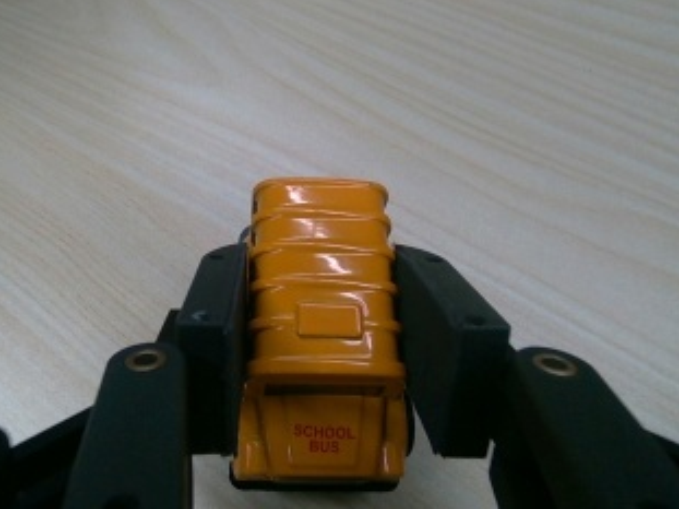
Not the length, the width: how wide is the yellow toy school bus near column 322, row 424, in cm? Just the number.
2.7
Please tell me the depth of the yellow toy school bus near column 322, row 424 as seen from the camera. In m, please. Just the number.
0.082
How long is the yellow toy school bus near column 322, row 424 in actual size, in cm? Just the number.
5.6
